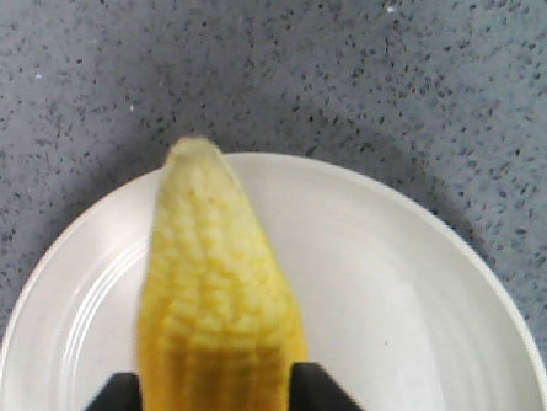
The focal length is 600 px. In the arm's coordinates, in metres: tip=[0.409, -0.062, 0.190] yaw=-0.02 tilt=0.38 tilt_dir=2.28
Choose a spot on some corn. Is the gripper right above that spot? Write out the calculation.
Corn: pixel (219, 329)
Spot straight below the gripper: (225, 393)
Offset right in the image ≈ -0.002 m
Offset up in the image ≈ 0.013 m
Image right, in the arm's axes = (cos(yaw), sin(yaw)) = (cos(-0.02), sin(-0.02)) = (1.000, -0.020)
Image up, in the arm's axes = (-sin(yaw), cos(yaw)) = (0.020, 1.000)
Move = offset right × image right + offset up × image up = -0.002 × (1.000, -0.020) + 0.013 × (0.020, 1.000) = (-0.002, 0.013) m
New position = tip + move = (0.409, -0.062) + (-0.002, 0.013) = (0.407, -0.049) m
Length of the move = √((-0.002)² + 0.013²) = 0.013 m
Lined up (within 0.02 m)? 0.013 < 0.02, so yes
